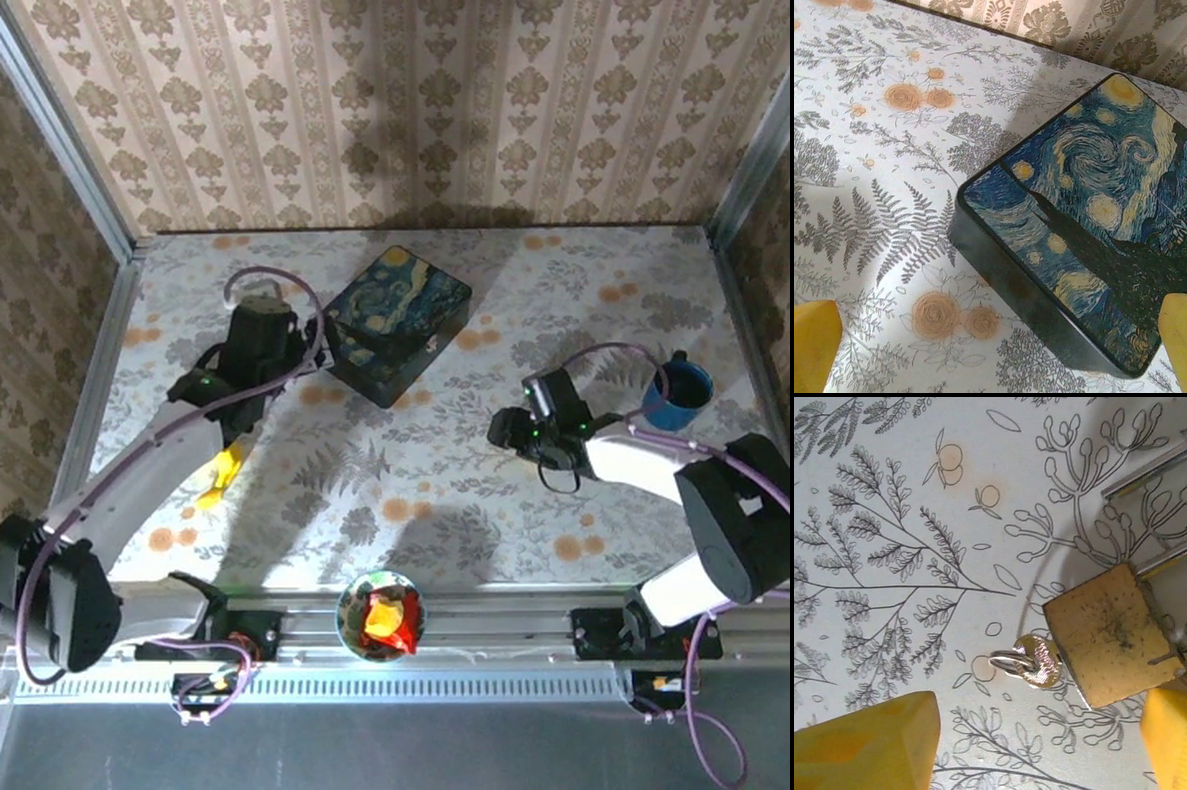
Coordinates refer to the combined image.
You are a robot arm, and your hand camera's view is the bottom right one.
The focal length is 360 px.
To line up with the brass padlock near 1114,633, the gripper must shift right.
